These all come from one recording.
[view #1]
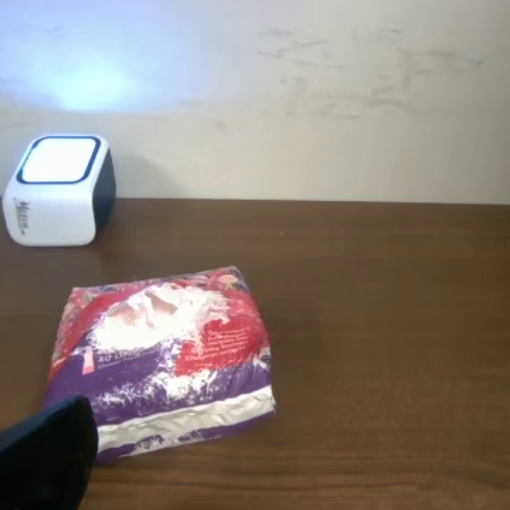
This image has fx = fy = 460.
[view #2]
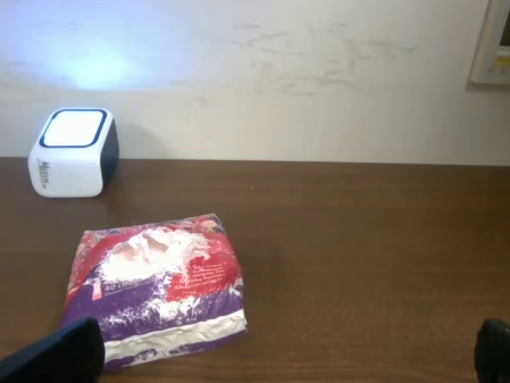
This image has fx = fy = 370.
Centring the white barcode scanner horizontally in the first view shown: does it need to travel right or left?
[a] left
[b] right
[b] right
